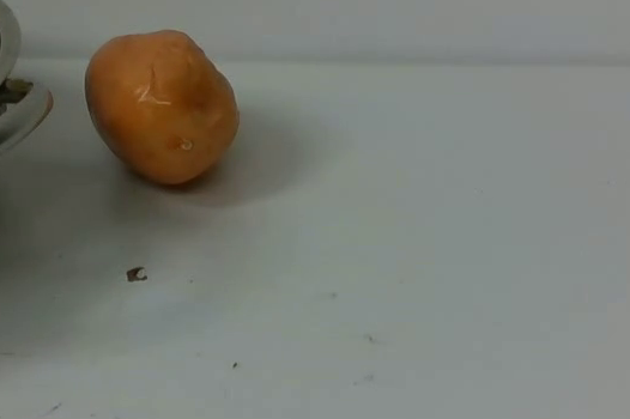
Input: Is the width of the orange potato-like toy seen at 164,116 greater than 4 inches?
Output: nope
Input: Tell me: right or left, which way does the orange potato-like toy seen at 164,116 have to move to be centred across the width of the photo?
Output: right
